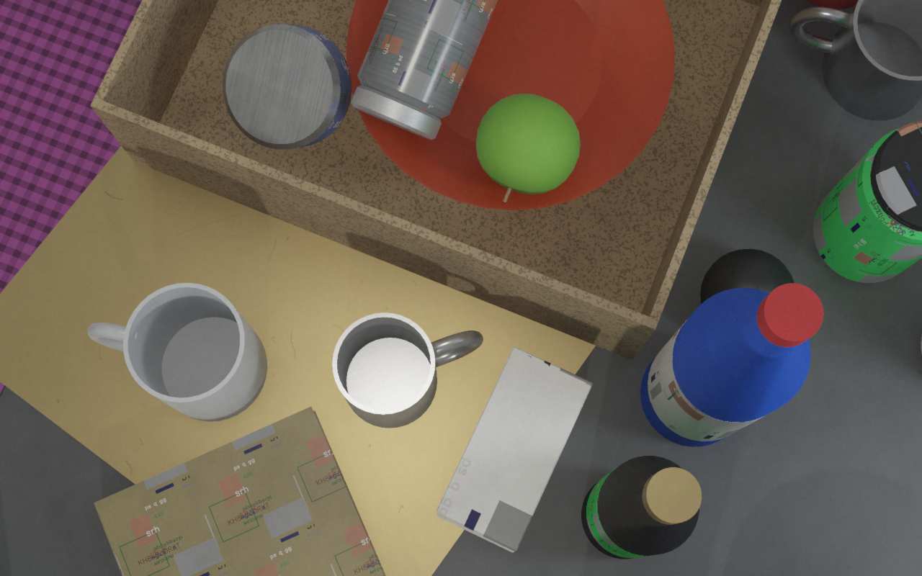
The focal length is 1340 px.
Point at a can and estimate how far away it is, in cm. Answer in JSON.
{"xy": [287, 86], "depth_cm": 90.9}
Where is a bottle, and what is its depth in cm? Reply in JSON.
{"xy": [642, 508], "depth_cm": 75.1}
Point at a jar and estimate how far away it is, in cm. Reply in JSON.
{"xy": [420, 61], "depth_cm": 86.8}
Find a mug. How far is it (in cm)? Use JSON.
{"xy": [853, 66], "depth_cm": 95.9}
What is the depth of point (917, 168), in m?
0.848
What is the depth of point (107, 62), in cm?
200.5
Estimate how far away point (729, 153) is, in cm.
100.8
